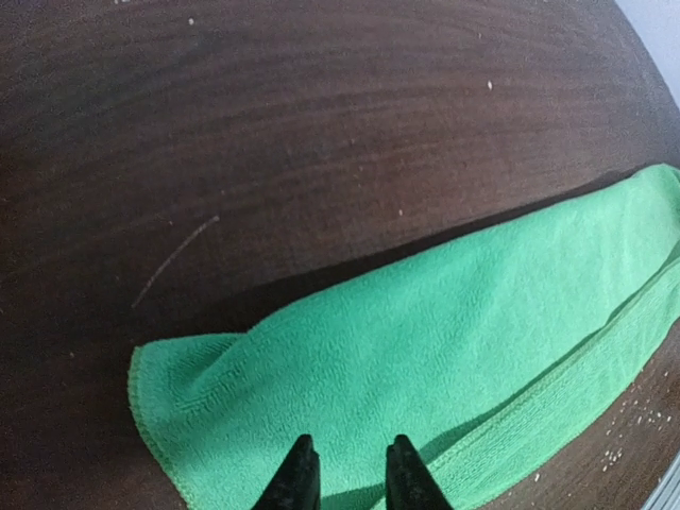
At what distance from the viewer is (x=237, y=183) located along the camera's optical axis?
0.510 ft

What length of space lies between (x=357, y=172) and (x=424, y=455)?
0.142 meters

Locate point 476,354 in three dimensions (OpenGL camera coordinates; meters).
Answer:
(0.065, -0.045, -0.169)

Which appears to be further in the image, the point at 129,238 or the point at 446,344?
the point at 446,344

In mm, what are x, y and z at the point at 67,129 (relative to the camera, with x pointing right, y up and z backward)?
(-141, 68, -132)

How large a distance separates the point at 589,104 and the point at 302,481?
0.368 m

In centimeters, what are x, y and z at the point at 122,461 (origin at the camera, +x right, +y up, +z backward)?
(-9.9, -8.5, -11.9)

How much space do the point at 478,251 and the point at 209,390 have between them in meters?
0.141

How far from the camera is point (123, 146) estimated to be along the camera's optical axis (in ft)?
0.461

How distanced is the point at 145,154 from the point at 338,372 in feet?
0.434

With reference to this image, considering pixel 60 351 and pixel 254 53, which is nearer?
pixel 60 351

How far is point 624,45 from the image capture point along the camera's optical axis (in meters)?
0.350

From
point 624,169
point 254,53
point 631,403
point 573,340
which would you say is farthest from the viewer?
point 624,169

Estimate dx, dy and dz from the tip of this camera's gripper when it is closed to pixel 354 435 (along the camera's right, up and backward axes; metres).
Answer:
(0.001, -0.020, -0.050)

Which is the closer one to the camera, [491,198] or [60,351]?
[60,351]

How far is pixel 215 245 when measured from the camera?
0.485 feet

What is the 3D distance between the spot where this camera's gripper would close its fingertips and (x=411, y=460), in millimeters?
23

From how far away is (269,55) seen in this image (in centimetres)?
17.1

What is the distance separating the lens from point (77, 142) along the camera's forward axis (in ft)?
0.436

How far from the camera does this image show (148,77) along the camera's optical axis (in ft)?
0.487

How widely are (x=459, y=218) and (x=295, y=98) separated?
0.109 meters

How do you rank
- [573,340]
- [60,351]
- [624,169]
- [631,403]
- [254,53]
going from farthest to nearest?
[624,169] > [631,403] > [573,340] > [254,53] > [60,351]

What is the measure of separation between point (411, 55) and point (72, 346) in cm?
24.7

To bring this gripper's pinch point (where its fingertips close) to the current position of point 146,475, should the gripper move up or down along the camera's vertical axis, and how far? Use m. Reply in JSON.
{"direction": "down", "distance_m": 0.039}

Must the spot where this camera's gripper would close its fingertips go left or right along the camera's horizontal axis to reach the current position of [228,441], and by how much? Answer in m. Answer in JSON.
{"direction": "left", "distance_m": 0.048}

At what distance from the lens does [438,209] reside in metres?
0.185

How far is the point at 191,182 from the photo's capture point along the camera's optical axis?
14.9 cm
